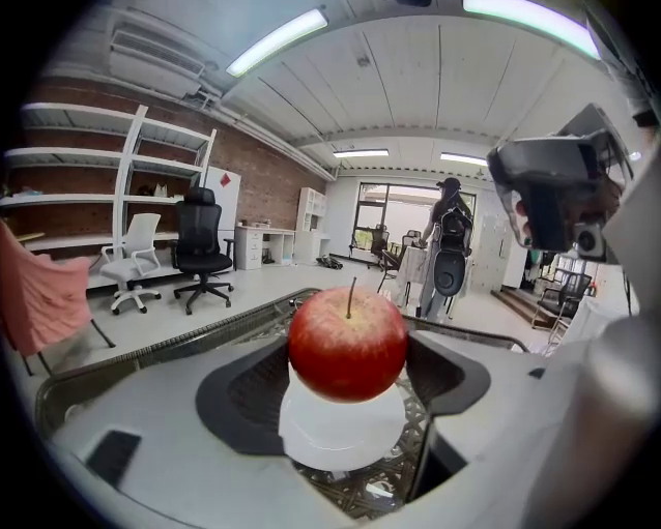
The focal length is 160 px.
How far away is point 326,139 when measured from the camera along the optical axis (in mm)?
2466

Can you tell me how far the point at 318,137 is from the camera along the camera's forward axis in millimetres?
2336

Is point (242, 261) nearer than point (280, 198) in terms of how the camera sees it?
Yes

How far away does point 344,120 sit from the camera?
1980mm

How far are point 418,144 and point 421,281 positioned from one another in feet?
8.259

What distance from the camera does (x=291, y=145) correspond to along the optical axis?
2817mm

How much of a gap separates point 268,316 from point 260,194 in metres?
3.122

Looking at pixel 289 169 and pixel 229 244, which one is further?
pixel 289 169

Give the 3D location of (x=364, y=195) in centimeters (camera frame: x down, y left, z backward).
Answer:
(-206.1, -98.5, -429.4)

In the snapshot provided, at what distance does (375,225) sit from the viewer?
4281 mm

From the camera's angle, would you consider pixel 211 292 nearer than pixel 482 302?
Yes

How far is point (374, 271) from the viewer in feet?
11.692

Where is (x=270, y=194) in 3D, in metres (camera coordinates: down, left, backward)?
(-1.452, 1.248, -2.961)

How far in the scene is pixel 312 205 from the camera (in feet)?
12.650

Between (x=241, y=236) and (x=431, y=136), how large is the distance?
337.6 cm

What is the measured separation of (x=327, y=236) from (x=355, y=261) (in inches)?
43.26

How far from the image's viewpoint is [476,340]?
0.776 ft
